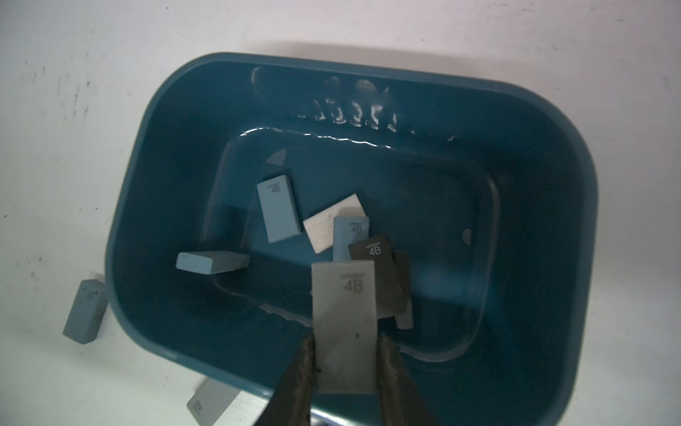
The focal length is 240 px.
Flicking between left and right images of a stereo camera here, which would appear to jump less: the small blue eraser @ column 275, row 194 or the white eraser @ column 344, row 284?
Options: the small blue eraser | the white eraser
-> the small blue eraser
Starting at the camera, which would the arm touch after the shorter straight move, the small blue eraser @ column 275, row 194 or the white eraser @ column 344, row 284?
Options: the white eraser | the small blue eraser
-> the white eraser
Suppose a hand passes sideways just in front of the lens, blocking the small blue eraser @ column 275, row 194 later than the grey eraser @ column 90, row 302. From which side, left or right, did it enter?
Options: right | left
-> left
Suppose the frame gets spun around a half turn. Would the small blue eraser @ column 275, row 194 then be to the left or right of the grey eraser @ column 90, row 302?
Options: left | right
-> left
